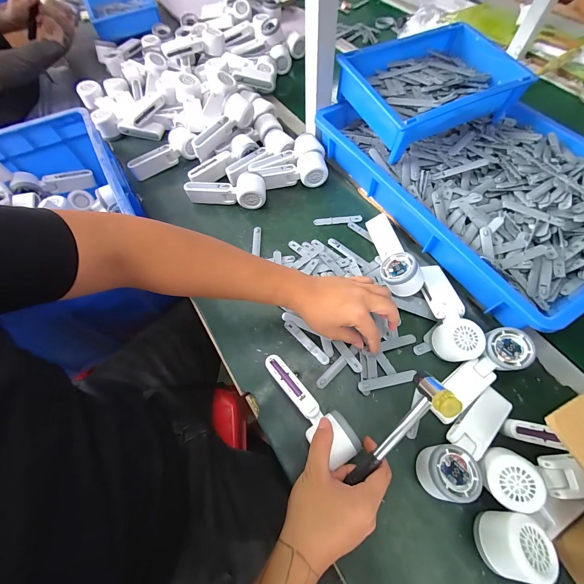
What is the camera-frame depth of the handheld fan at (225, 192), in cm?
59.6
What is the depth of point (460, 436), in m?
0.343
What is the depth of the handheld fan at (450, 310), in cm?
45.4
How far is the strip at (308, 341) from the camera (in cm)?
47.0
